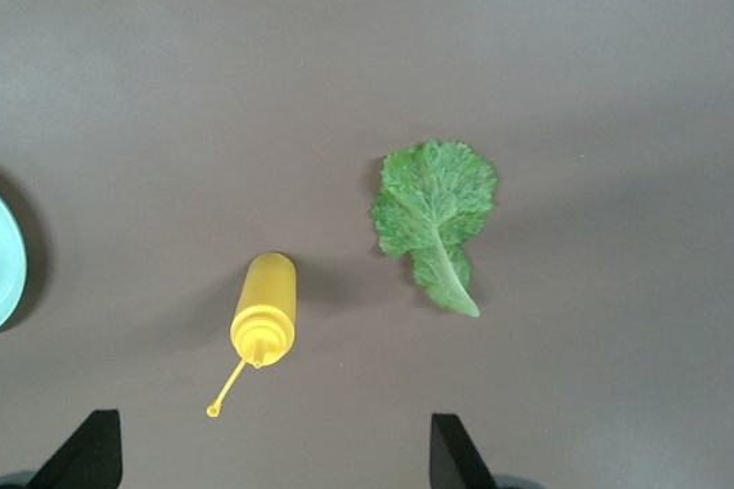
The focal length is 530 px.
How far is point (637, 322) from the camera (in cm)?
54.5
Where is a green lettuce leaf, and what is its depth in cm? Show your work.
Location: (435, 200)
Edges: (422, 286), (442, 141)
Apparent size = sqrt((442 - 422)^2 + (286 - 141)^2) = 146 px
Actual size ≈ 13.8 cm
Depth = focal length * actual size / apparent size = 530 * 13.8 / 146 = 50.1 cm
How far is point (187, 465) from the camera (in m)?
0.592
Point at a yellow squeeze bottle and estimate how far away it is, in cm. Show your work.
Location: (262, 330)
Edges: (231, 331), (291, 348)
Apparent size = sqrt((291 - 231)^2 + (348 - 331)^2) = 62 px
Actual size ≈ 4.6 cm
Depth = focal length * actual size / apparent size = 530 * 4.6 / 62 = 39.3 cm
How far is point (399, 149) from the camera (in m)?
0.492
